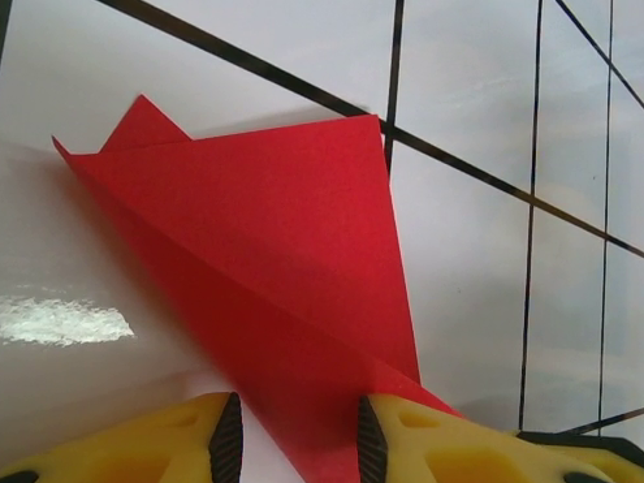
[request] In this picture, how far from the camera is the surface at (519, 4) (centimetres)?
[reply] Around 21.2cm
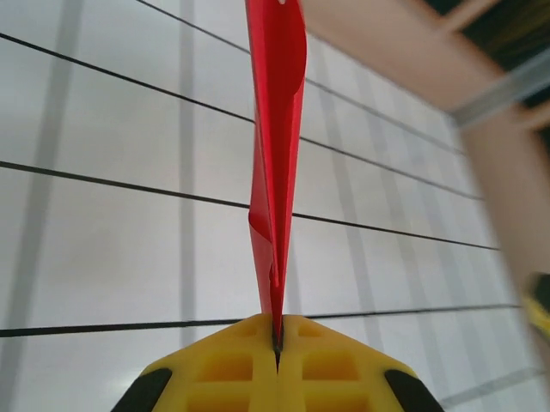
[request] In this picture, how far from the camera is the surface at (506, 351) (centimetres)?
[reply] Around 50.1cm
